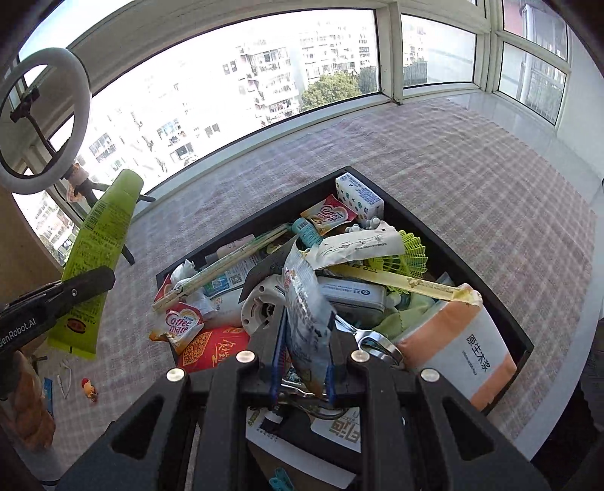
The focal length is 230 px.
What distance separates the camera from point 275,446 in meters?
0.150

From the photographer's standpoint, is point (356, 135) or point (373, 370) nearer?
point (373, 370)

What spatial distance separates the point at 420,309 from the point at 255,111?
1.672 ft

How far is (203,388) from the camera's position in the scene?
0.062 m

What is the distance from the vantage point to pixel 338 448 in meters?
0.126

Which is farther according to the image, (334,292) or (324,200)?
(324,200)

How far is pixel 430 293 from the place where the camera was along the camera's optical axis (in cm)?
15.8

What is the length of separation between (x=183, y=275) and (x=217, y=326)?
8.2 centimetres

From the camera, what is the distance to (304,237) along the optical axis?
296 mm

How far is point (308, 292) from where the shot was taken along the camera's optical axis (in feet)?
0.339

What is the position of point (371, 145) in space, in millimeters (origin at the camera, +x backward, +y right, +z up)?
(-423, 139, 216)

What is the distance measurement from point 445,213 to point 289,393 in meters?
0.315

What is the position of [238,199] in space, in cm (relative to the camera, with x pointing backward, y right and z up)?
(-39.2, -11.4, 9.1)

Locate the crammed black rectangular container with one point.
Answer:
[502,302]

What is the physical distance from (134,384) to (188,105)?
51.9 centimetres

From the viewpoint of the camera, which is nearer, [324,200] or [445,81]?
[324,200]

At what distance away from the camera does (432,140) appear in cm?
41.3

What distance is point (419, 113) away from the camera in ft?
1.625
